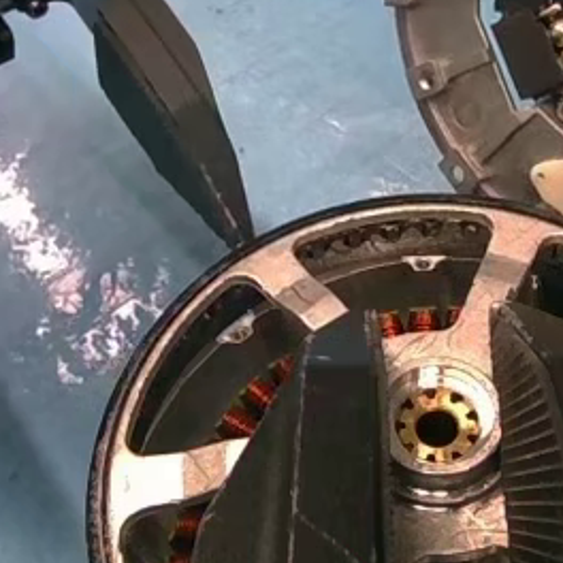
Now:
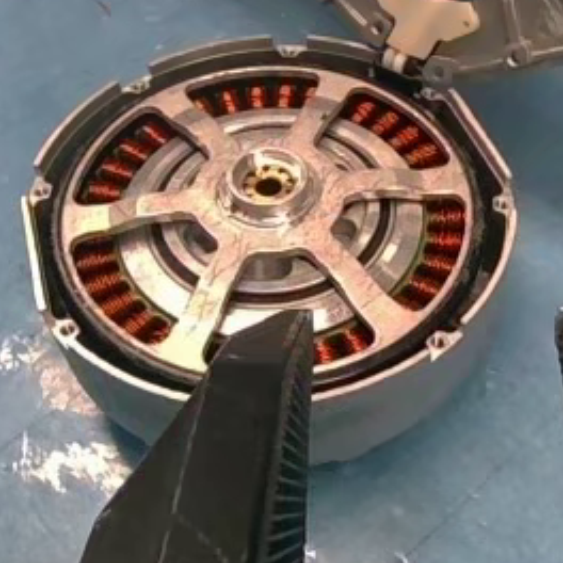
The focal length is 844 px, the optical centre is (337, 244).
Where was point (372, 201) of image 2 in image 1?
hidden
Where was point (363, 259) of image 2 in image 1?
out of view
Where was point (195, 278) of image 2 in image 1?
out of view
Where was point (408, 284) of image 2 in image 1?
out of view
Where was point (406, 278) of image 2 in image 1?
out of view
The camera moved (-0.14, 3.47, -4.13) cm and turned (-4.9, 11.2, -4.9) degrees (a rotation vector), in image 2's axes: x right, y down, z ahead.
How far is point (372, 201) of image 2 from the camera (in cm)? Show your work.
Match in image 1: hidden, so can't triangulate
Depth by eye ≈ 16.9 cm
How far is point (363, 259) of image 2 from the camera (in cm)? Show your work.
Match in image 1: out of view, so can't triangulate
Depth by eye ≈ 16.3 cm
